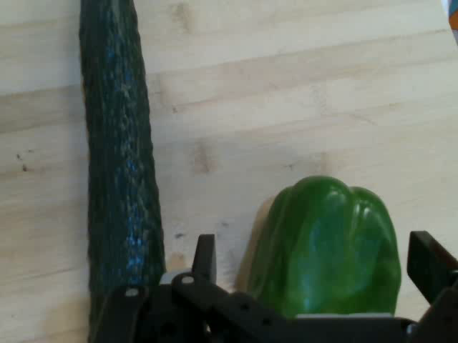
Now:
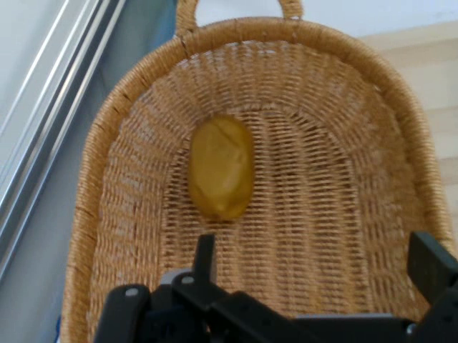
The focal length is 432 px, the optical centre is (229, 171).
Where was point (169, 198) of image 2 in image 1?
out of view
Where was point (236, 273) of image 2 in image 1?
out of view
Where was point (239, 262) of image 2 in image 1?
out of view
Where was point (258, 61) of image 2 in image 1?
out of view
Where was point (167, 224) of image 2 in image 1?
out of view
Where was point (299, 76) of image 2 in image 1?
out of view
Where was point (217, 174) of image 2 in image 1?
out of view
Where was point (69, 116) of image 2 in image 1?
out of view
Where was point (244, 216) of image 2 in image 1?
out of view
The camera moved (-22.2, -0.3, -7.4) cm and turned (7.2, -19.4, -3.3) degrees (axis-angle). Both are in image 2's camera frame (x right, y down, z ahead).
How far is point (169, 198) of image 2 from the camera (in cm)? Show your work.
Same point in image 1: out of view, so can't triangulate
Depth: about 39.0 cm
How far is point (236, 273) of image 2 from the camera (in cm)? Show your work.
Same point in image 1: out of view, so can't triangulate
Depth: about 35.5 cm
